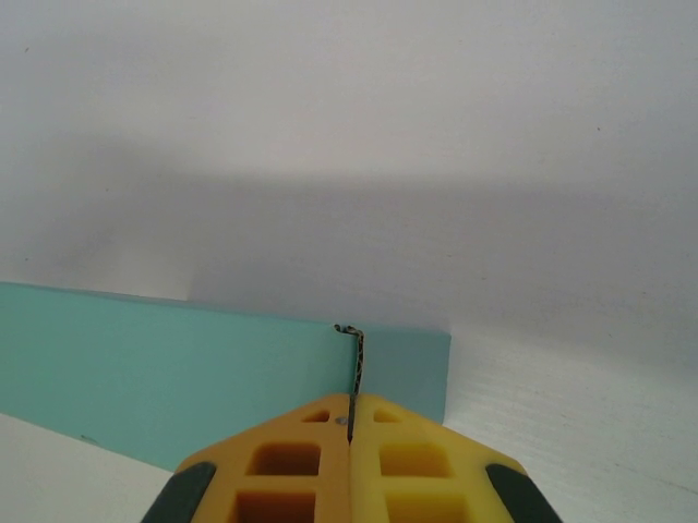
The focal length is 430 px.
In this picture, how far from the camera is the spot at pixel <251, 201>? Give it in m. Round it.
0.23 meters

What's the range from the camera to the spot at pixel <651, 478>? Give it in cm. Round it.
15 centimeters

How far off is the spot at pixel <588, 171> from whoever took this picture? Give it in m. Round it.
0.16 meters

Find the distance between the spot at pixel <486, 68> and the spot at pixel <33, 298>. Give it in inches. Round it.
8 inches

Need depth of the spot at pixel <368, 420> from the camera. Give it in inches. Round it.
3 inches

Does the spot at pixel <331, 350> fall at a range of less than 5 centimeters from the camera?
No

